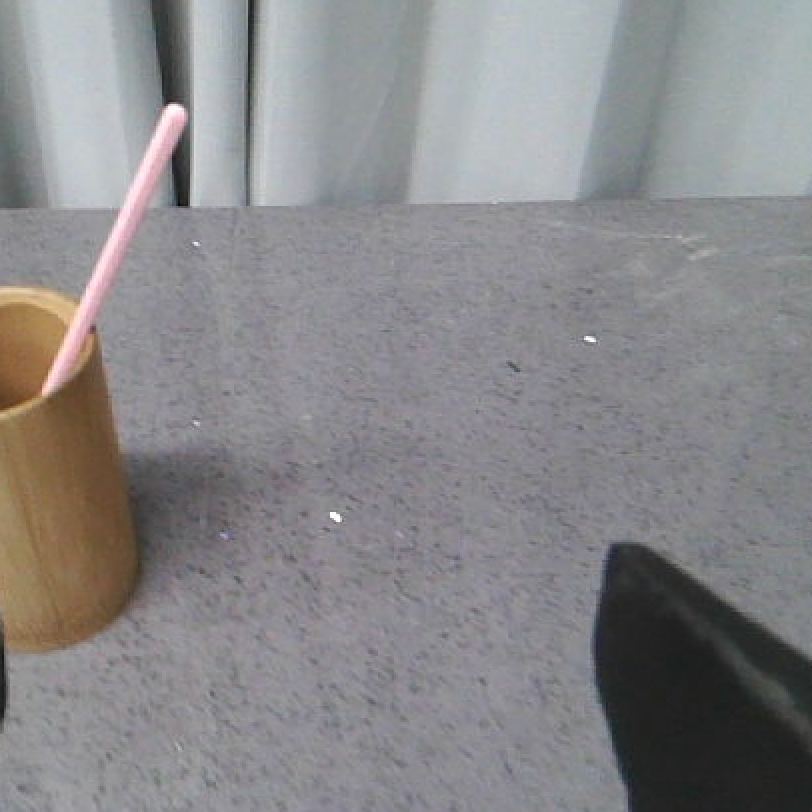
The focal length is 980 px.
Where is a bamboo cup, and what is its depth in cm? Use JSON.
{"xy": [15, 471], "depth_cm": 34.6}
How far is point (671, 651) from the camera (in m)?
0.095
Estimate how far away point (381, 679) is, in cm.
39.7
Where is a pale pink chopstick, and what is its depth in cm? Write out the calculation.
Location: (171, 123)
Opposite edges: (54, 391), (179, 105)
Apparent span = sqrt((179 - 54)^2 + (391 - 105)^2) = 312 px
Real span ≈ 11.0 cm
Distance from the camera = focal length * real span / apparent span = 980 * 11.0 / 312 = 34.6 cm
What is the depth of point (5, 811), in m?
0.356
